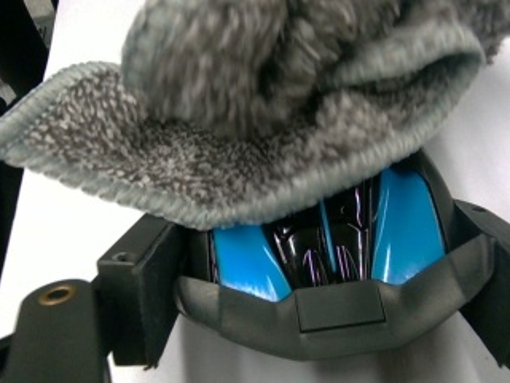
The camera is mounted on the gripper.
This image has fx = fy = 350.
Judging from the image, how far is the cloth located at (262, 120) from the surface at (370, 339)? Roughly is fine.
approx. 2 inches
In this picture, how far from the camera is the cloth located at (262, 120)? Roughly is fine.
approx. 3 inches
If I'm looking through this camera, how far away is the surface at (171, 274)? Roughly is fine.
approx. 3 inches
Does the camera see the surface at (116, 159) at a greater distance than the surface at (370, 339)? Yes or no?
yes
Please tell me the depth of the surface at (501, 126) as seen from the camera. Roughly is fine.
approx. 5 inches
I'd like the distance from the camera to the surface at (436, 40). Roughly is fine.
approx. 3 inches
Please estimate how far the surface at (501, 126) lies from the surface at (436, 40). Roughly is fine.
approx. 3 inches
